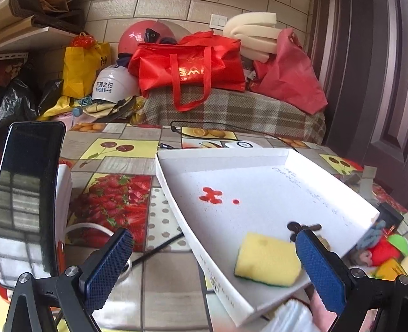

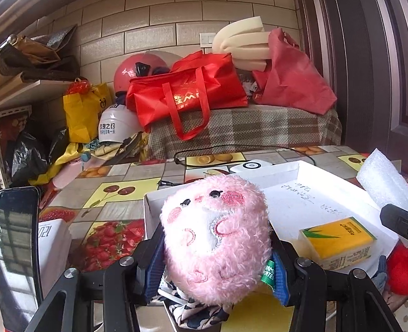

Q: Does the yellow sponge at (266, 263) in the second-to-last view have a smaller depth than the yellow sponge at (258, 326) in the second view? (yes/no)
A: no
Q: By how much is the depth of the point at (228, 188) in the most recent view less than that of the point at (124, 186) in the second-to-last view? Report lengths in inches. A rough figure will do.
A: 7
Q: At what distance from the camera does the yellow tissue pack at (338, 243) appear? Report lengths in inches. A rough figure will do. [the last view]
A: 5
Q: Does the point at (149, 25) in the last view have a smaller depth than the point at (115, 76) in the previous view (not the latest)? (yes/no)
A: no
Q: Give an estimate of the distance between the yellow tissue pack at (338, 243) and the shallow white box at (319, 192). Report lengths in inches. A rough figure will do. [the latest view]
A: 8
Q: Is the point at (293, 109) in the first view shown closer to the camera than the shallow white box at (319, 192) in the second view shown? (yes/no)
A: no
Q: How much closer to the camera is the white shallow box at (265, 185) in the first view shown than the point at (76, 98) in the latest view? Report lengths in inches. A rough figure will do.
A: 12
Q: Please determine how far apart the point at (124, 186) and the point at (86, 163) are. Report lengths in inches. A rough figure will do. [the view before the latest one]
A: 4
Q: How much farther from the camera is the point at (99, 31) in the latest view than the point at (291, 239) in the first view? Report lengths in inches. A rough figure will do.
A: 22
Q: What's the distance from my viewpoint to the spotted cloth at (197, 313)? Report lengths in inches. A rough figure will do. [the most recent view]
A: 4
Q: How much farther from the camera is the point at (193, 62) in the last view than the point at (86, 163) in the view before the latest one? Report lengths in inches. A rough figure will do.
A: 12
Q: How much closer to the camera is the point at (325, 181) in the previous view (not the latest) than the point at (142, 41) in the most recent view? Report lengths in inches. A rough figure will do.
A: 19
